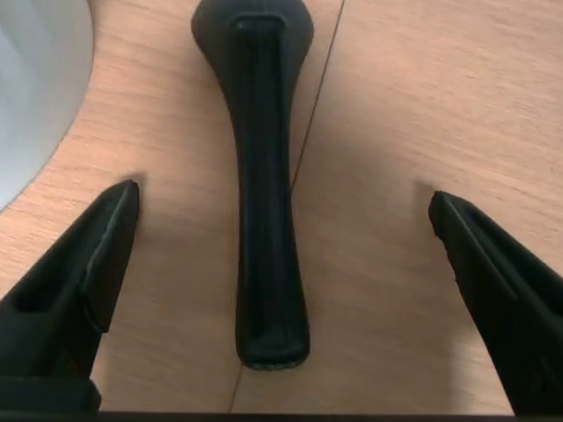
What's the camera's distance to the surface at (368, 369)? 5.7 inches
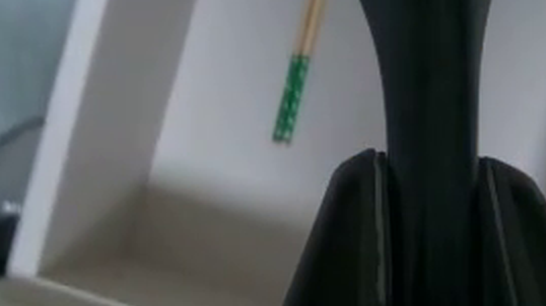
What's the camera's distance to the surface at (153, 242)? 23.0 inches
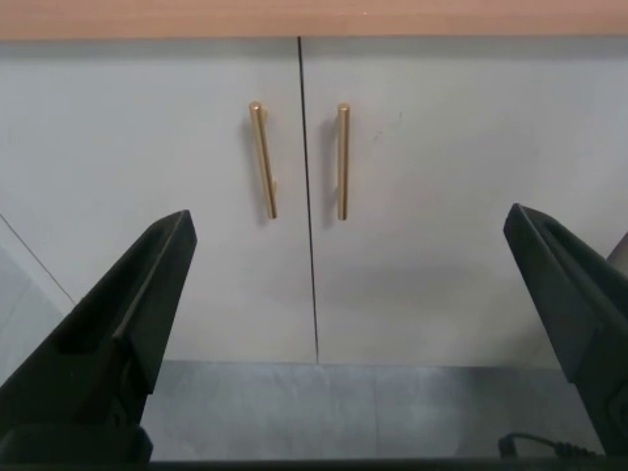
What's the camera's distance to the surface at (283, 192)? 20.1 inches
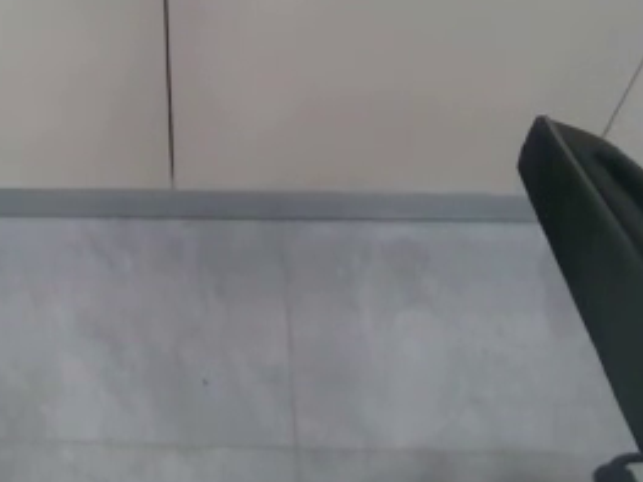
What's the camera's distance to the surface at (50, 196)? 36.5 inches
